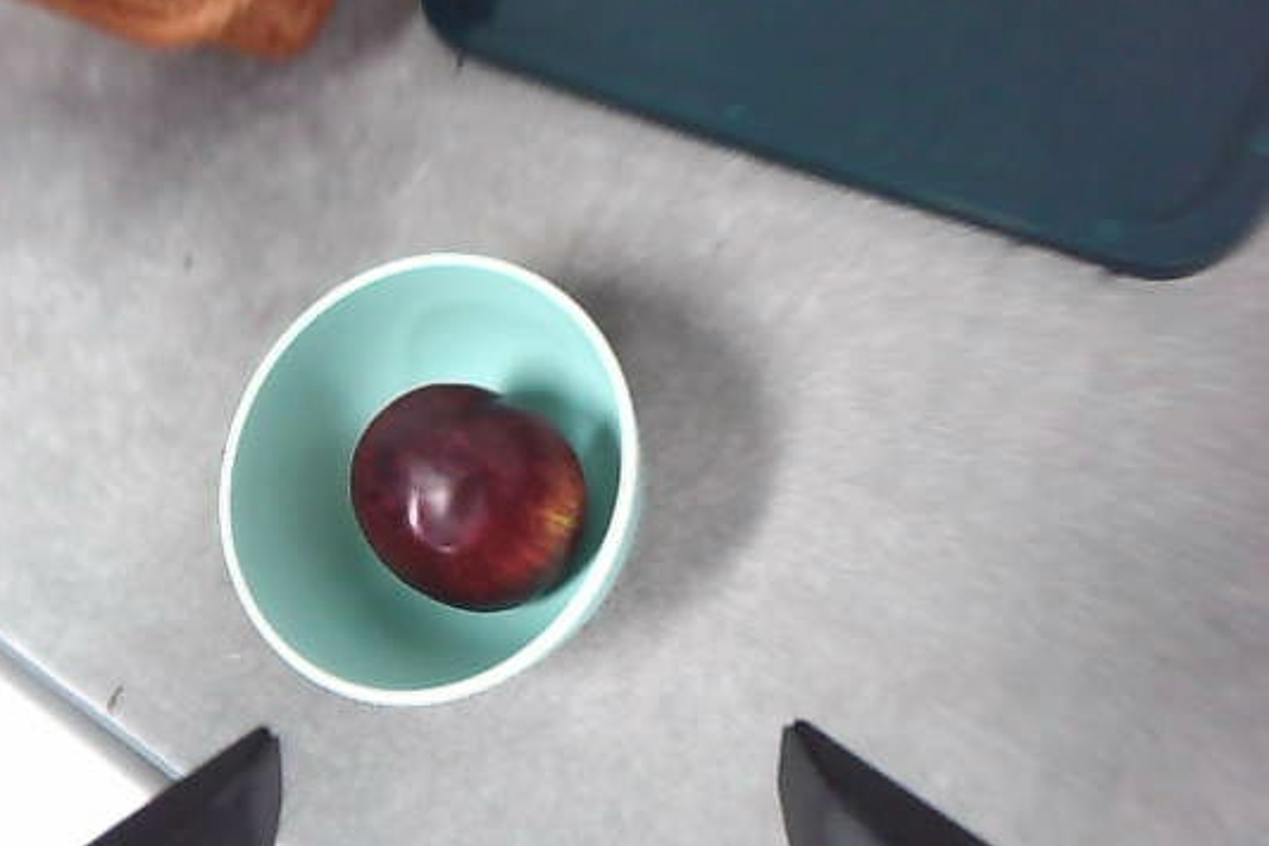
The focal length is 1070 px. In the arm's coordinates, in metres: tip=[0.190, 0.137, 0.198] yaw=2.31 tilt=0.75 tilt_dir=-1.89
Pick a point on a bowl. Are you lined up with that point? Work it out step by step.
Bowl: at (298, 580)
Going straight down, the gripper lands at: (807, 785)
Error right in the picture ≈ -0.130 m
Error up in the picture ≈ 0.055 m
Picture right, in the arm's axes = (cos(yaw), sin(yaw)) = (cos(2.31), sin(2.31)) = (-0.674, 0.739)
Picture up, in the arm's axes = (-sin(yaw), cos(yaw)) = (-0.739, -0.674)
Move = error right · picture right + error up · picture up = -0.130 · (-0.674, 0.739) + 0.055 · (-0.739, -0.674) = (0.047, -0.133) m
New position = tip + move = (0.190, 0.137) + (0.047, -0.133) = (0.237, 0.004) m
Distance to move = √(0.047² + (-0.133)²) = 0.141 m
Lined up (within 0.02 m)? 0.141 ≥ 0.02, so no
